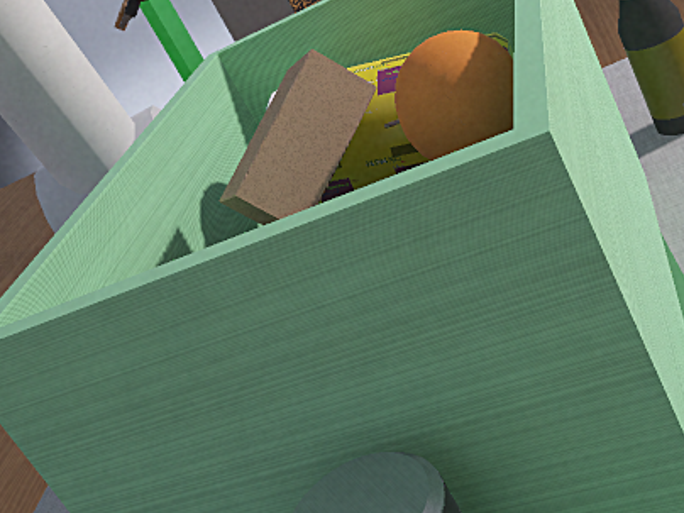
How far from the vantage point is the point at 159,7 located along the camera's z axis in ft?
7.87

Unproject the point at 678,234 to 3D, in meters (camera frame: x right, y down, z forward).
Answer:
(0.219, -0.015, 0.618)

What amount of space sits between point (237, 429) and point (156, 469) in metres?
0.05

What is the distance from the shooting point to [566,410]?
1.143 ft

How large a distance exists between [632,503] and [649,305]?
0.260 feet

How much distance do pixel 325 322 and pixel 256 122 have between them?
39.7cm

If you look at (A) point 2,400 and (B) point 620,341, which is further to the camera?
(A) point 2,400

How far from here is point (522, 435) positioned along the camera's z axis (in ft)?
1.17

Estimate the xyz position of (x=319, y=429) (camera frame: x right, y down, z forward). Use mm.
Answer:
(-9, 68, 373)

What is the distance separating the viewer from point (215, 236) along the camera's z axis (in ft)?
1.97

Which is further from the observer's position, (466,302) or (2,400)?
(2,400)

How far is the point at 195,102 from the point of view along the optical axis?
63.5 centimetres

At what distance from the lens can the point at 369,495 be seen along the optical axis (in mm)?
348

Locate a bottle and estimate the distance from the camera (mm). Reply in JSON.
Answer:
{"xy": [661, 55], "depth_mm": 697}

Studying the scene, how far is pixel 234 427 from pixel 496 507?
109 millimetres

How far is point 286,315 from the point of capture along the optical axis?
0.35 meters

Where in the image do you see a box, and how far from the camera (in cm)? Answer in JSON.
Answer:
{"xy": [298, 141], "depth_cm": 48.6}

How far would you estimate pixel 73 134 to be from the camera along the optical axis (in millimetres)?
728
